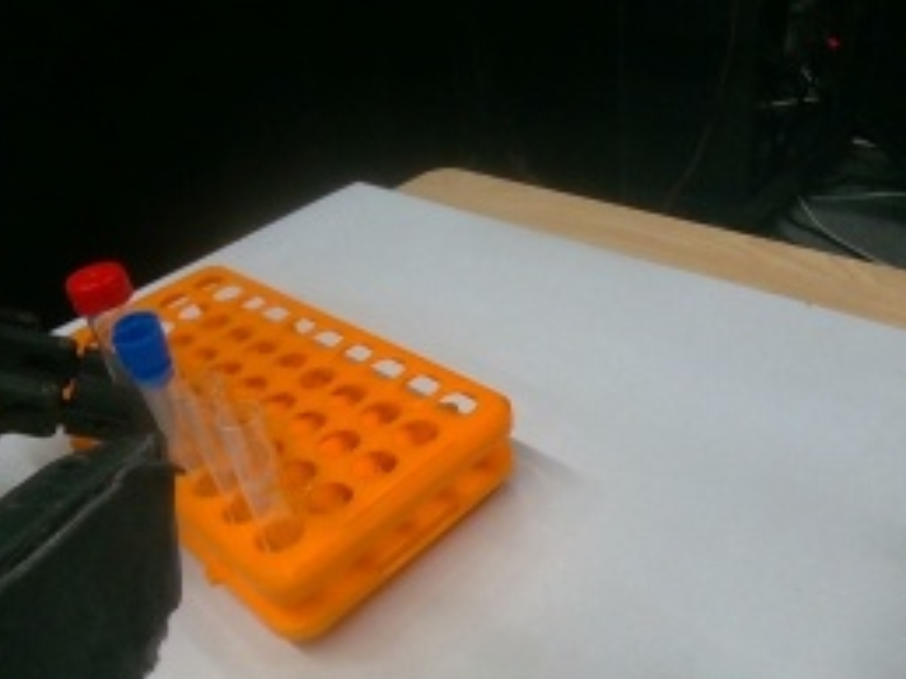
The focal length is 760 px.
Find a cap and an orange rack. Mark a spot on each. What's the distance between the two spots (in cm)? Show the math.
Cap: pixel (141, 348), depth ≈ 24.6 cm
Orange rack: pixel (390, 428), depth ≈ 30.7 cm
Gap across the image ≈ 7.9 cm
Depth gap = 30.7 - 24.6 = 6.1 cm
Total distance = sqrt(gap across the image^2 + depth gap^2) = sqrt(7.9^2 + 6.1^2) = 10.0 cm
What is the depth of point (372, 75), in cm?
149.6
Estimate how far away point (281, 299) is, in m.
0.41
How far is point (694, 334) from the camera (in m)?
0.41
